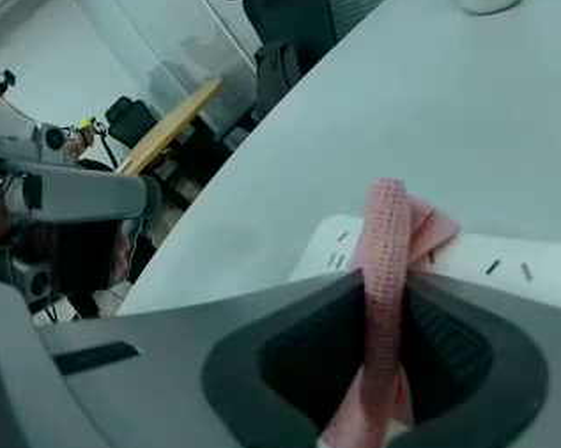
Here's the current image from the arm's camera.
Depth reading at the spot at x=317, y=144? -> It's about 11.4 in away.
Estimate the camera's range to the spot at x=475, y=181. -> Looks like 5.3 in.
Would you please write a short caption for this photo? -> Gripper holding a pink cloth
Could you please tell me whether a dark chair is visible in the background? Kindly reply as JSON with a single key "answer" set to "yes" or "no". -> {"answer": "yes"}
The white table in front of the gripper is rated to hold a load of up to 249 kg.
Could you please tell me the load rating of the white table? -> 249 kg
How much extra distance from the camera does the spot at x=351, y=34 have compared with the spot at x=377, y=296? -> Close to 15.9 in.
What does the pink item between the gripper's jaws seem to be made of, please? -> It seems to be made of soft, textured fabric.
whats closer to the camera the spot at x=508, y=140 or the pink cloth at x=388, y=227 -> It's the pink cloth at x=388, y=227.
